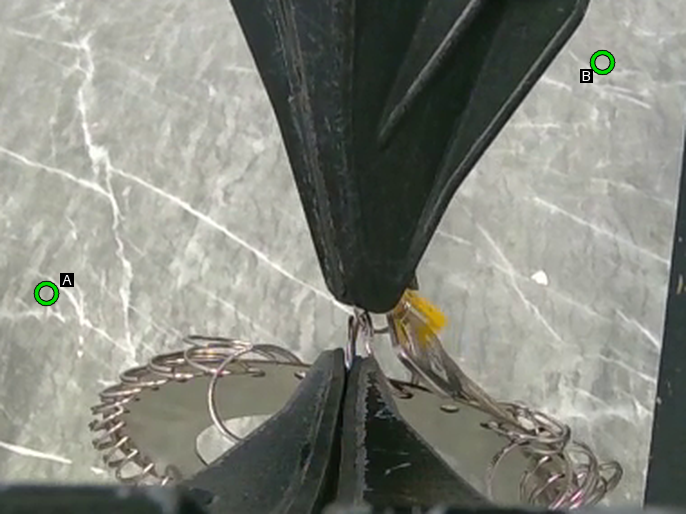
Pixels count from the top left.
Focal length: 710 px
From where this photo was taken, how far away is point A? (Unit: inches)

Around 20.3 in.

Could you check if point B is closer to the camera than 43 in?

Yes.

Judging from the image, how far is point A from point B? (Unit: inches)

Around 16.8 in.

